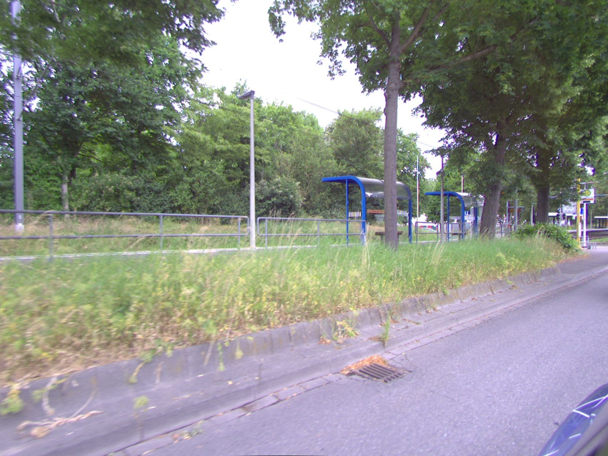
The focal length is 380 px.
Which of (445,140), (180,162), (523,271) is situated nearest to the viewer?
(523,271)

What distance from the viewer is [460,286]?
730 centimetres

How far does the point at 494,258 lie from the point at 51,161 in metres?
19.1

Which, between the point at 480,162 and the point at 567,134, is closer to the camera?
the point at 480,162

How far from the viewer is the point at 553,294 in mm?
8901

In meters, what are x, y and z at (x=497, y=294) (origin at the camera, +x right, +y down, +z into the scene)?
(3.93, 1.30, 7.96)

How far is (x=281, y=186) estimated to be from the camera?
83.8ft

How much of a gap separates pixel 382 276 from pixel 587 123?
12.9m

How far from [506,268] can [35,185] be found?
19331mm

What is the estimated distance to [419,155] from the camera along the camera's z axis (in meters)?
39.3

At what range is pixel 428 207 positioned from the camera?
47.0m

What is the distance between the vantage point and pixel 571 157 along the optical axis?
16.7 metres

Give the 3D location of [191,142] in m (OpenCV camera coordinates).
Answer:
(-7.18, -5.25, 23.61)

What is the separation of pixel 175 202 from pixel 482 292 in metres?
17.9

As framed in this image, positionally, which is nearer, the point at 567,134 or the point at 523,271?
the point at 523,271

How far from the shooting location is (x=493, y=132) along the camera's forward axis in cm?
1515

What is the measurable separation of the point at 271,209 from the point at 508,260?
60.4ft

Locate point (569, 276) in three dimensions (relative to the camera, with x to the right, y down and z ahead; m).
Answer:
(7.46, 1.31, 11.13)

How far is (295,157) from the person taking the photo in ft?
103

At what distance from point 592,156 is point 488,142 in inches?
241

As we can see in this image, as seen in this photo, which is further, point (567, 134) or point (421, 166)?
point (421, 166)

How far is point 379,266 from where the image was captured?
20.3 ft

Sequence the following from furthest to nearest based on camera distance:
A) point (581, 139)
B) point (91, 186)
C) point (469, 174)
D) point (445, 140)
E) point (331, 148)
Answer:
point (331, 148) > point (91, 186) > point (581, 139) > point (469, 174) > point (445, 140)
